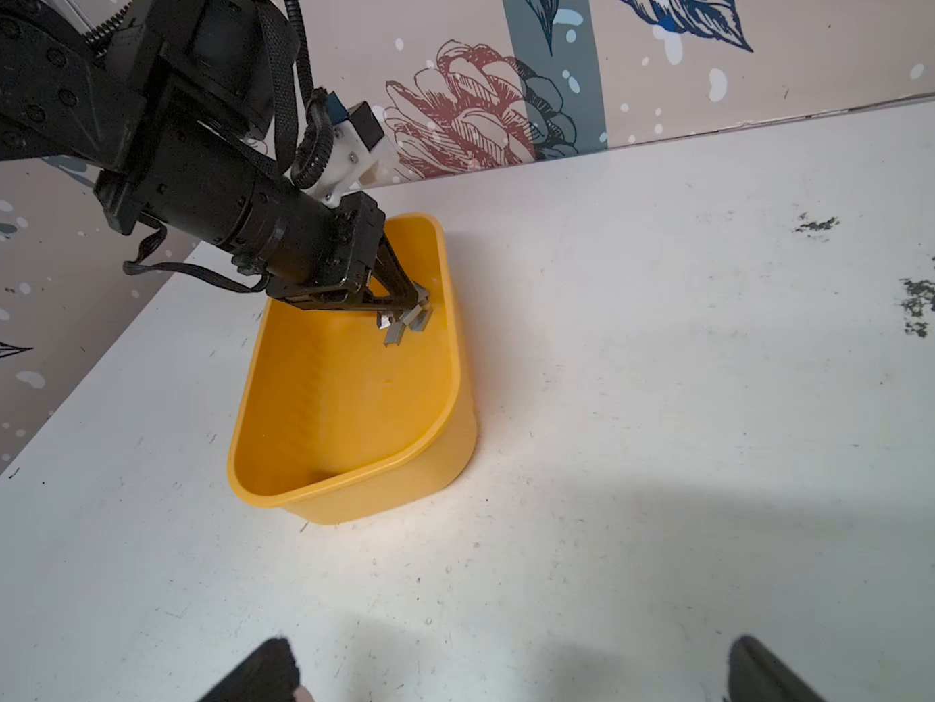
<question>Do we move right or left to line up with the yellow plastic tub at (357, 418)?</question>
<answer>left</answer>
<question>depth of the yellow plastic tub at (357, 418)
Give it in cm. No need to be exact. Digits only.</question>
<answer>37</answer>
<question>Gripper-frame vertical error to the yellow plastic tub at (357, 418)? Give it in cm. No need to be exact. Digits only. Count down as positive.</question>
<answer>9</answer>
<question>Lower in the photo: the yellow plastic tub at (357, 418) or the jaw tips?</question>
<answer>the jaw tips</answer>
